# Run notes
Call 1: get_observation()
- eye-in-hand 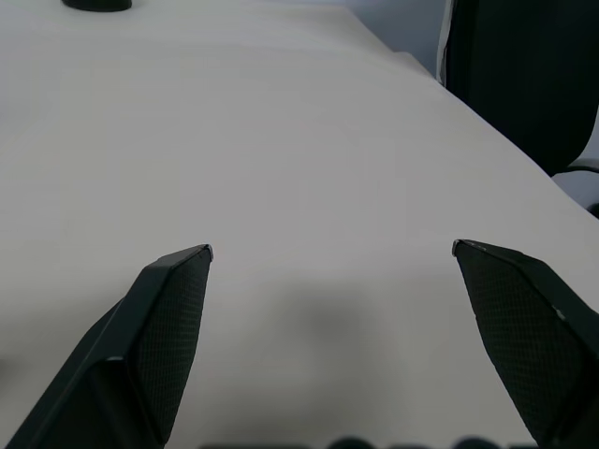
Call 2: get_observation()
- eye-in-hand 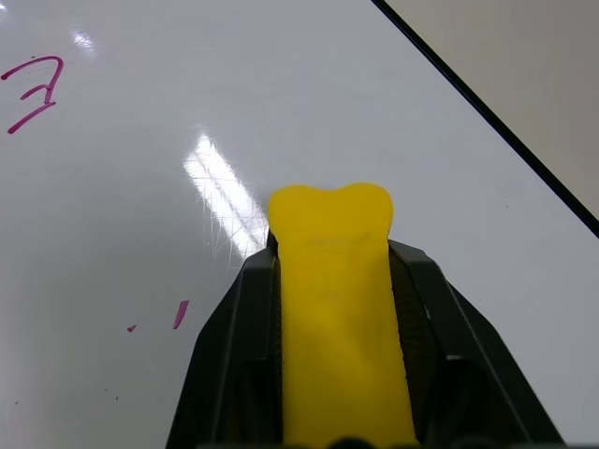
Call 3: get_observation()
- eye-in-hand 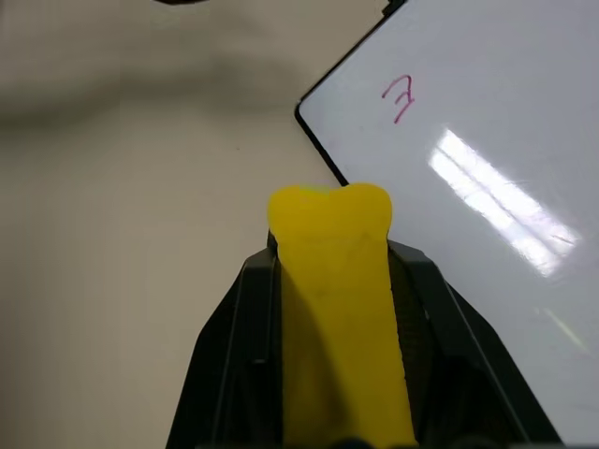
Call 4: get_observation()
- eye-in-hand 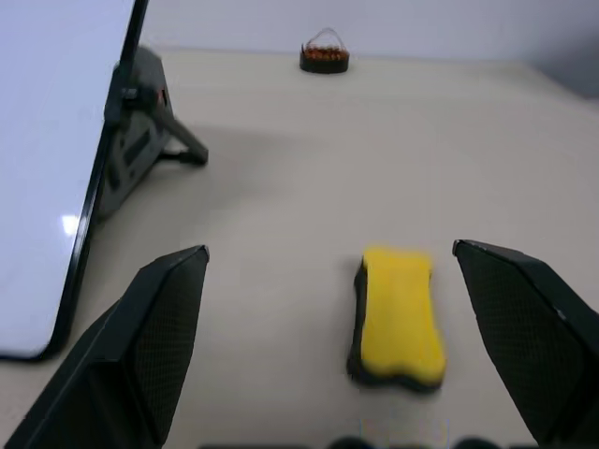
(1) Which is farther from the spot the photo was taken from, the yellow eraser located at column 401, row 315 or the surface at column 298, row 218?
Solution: The surface at column 298, row 218.
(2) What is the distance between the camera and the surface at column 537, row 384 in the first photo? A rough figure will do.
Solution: About 0.07m.
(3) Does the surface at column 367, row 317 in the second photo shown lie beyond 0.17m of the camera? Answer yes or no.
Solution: No.
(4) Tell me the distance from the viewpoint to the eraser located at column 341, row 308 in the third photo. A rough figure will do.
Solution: About 0.08m.
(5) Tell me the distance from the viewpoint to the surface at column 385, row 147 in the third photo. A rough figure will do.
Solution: About 0.22m.
